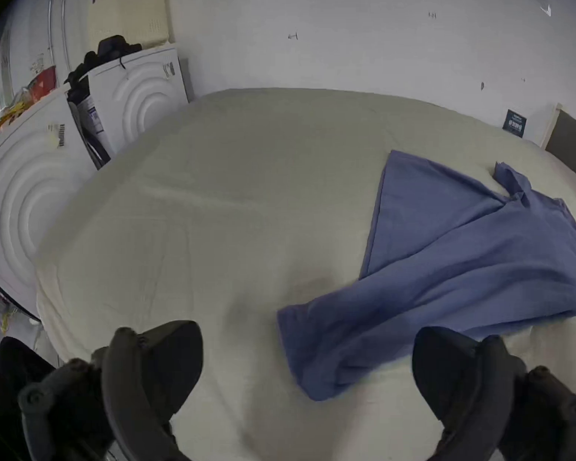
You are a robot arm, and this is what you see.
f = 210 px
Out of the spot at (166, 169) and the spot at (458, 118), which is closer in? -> The spot at (166, 169)
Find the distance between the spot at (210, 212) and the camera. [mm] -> 289 millimetres
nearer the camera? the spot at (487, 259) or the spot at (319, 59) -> The spot at (487, 259)
